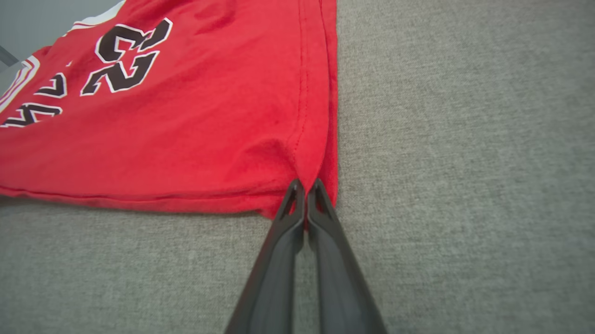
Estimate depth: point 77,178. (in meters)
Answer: 0.135m.
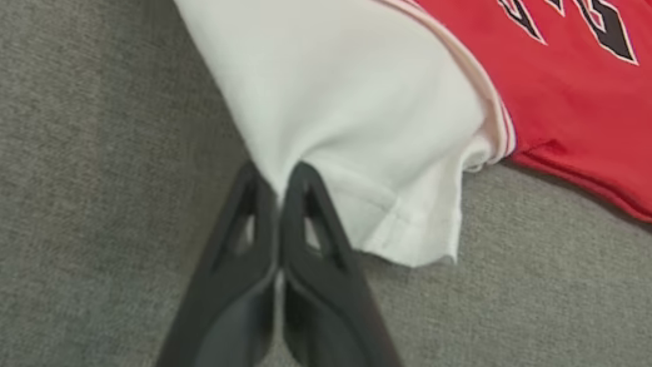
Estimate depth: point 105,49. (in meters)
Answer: 0.150m.
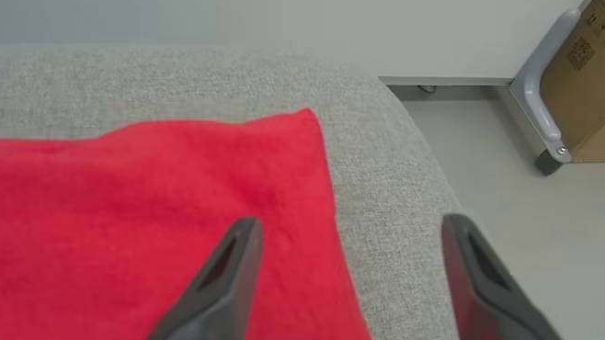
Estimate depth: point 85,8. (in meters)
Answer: 0.549m.
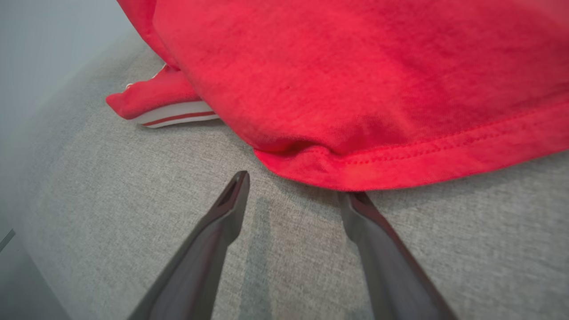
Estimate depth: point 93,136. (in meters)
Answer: 0.232m.
